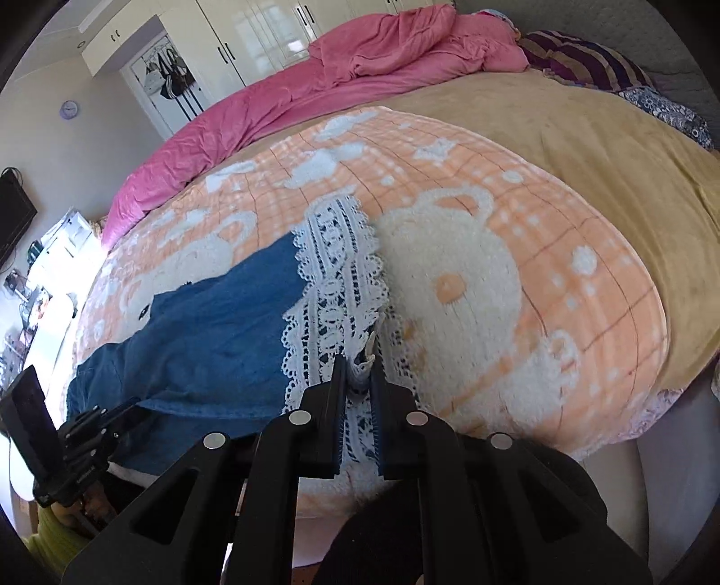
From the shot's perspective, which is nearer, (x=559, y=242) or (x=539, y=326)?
(x=539, y=326)

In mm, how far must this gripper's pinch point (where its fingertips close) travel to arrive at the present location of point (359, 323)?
28

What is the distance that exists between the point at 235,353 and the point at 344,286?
0.101 meters

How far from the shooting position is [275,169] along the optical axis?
465 millimetres

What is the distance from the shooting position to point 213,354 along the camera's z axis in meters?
0.204

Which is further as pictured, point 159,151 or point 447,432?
point 159,151

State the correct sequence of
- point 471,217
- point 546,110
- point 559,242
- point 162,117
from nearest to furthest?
1. point 559,242
2. point 471,217
3. point 546,110
4. point 162,117

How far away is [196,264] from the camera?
366 millimetres

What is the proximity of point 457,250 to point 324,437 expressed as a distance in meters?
0.175

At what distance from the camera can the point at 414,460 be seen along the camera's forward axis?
0.211 ft

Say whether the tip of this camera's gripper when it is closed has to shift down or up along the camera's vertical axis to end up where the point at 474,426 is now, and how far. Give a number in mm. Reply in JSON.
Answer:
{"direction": "down", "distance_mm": 39}

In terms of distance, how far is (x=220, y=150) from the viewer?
2.448 ft

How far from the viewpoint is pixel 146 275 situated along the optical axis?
0.438 meters

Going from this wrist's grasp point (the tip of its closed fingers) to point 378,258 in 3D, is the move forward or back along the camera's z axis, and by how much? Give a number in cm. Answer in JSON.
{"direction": "forward", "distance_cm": 6.7}

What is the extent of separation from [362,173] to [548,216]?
0.236 meters

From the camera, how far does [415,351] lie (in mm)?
167

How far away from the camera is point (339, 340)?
14.5 centimetres

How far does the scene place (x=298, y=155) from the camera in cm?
47.1

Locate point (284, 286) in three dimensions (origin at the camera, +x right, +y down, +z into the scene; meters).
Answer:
(-0.058, -0.007, 0.214)

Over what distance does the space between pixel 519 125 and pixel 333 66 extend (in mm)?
607

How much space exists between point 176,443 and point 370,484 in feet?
0.564

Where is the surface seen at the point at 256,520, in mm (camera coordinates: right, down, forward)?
(-20, 46, 39)

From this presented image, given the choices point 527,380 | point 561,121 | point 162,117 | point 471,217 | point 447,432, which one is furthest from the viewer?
point 162,117

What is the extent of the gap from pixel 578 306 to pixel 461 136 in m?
0.295

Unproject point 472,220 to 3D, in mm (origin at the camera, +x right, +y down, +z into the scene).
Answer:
(100, -66, 220)

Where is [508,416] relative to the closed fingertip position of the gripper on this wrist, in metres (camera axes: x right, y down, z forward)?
(0.086, 0.033, 0.002)

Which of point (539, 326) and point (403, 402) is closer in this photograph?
point (403, 402)
